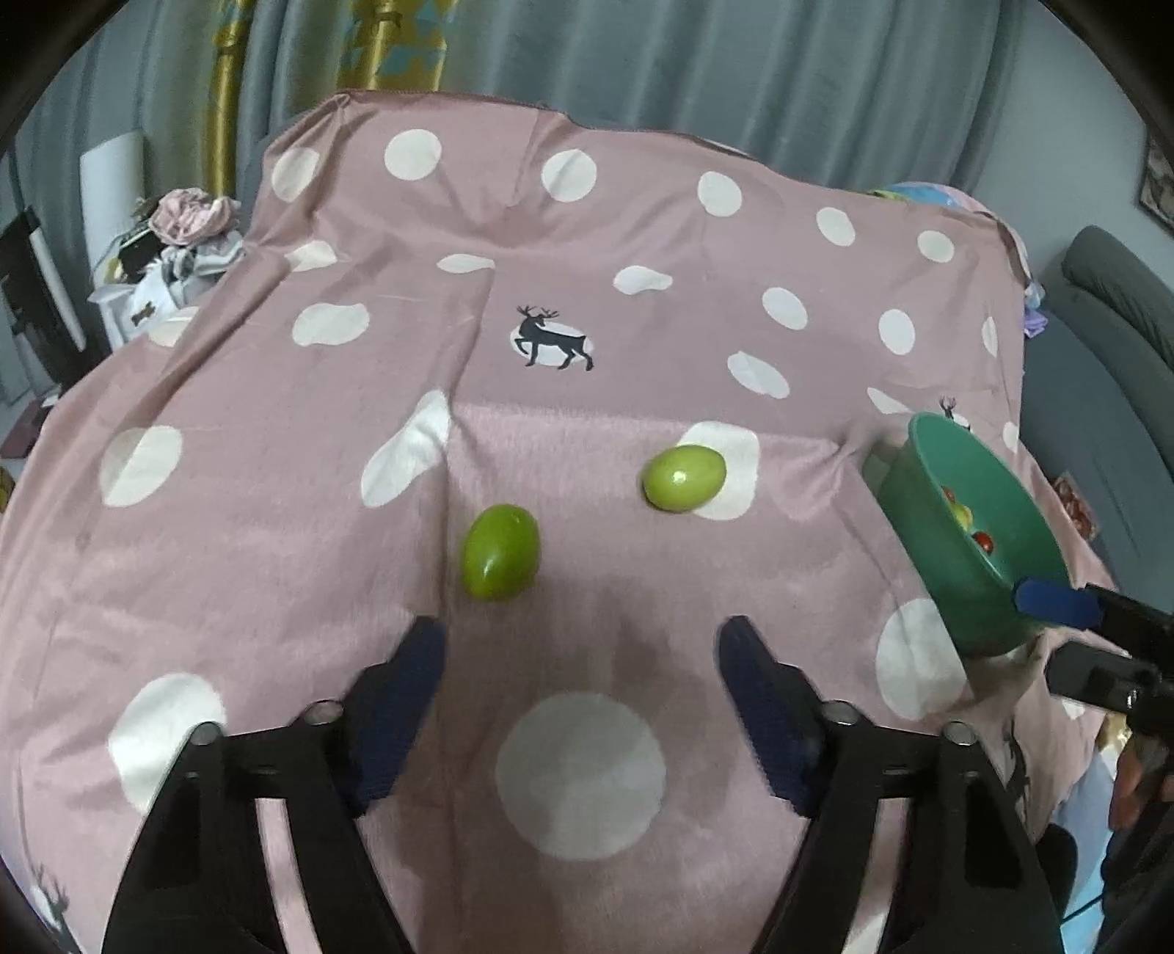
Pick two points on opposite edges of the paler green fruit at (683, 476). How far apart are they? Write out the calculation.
Actual size ≈ 3.9 cm
Opposite edges: (683, 443), (683, 513)
Size in the image = 513 - 443 = 70 px
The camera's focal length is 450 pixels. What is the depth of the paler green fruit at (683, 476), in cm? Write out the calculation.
Depth = focal length × actual size / size in the image = 450 × 3.9 / 70 = 25.1 cm
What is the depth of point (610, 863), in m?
0.129
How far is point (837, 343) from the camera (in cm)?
50.8
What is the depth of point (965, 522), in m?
0.275
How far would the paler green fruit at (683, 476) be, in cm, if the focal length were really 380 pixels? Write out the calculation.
Depth = focal length × actual size / size in the image = 380 × 3.9 / 70 = 21.2 cm
